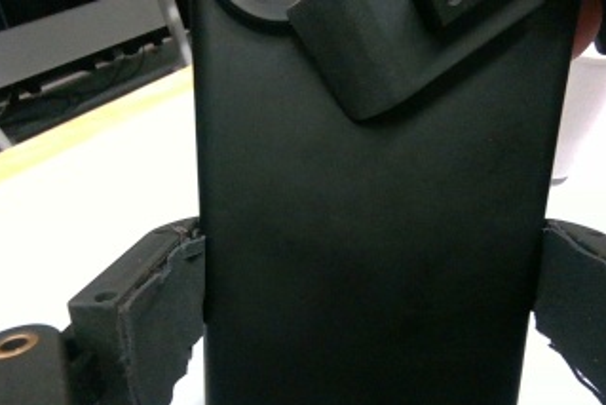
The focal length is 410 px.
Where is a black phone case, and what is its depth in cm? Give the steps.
Location: (373, 210)
Edge pixels: (202, 227), (542, 227)
Apparent size = 542 - 202 = 340 px
Actual size ≈ 7.0 cm
Depth = focal length · actual size / apparent size = 410 · 7.0 / 340 = 8.4 cm
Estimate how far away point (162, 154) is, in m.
0.35
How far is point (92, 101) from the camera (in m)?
1.75
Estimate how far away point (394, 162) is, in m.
0.08
